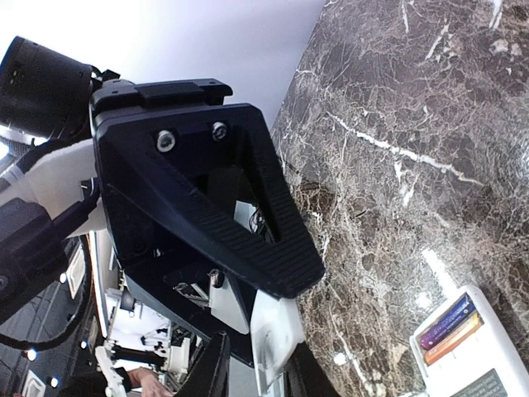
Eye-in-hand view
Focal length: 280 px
How far are the tips of the gripper jaws from the dark blue-purple battery located at (x=459, y=312) in inches?
4.4 inches
Determine how far the end effector tips are from the orange battery located at (x=471, y=326). (Unit: inches)
4.4 inches
